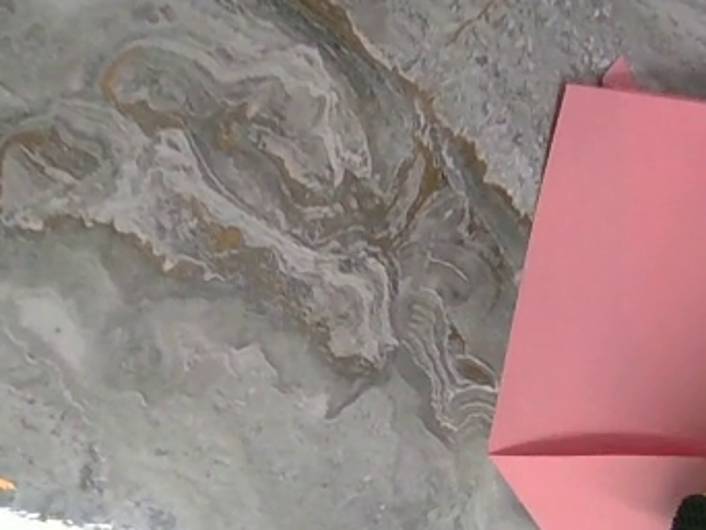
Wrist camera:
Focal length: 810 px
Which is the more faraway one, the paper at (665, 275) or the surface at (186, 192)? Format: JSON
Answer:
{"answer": "paper at (665, 275)"}
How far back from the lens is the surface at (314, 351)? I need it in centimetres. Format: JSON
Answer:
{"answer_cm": 17.7}
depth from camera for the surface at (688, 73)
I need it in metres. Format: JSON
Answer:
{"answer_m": 0.220}
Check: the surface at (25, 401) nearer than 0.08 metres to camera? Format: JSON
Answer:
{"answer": false}
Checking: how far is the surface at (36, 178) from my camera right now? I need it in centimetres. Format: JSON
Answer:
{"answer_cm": 13.3}
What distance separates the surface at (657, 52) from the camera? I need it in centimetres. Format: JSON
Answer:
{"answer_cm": 21.1}
